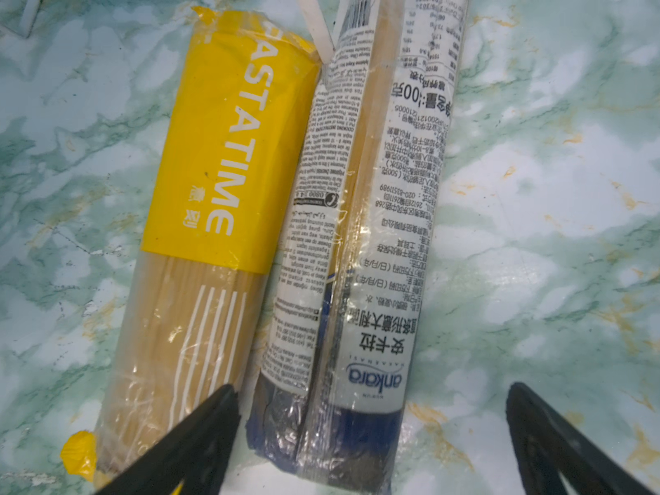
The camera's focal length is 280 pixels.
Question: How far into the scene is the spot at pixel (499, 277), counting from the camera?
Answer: 14.1 cm

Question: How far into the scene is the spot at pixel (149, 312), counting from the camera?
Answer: 16.1 cm

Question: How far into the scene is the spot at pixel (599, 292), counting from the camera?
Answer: 12.6 cm

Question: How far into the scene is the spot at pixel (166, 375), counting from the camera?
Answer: 15.3 cm

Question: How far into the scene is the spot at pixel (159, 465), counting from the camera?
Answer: 7.4 cm

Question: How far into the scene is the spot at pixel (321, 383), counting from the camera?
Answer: 13.2 cm

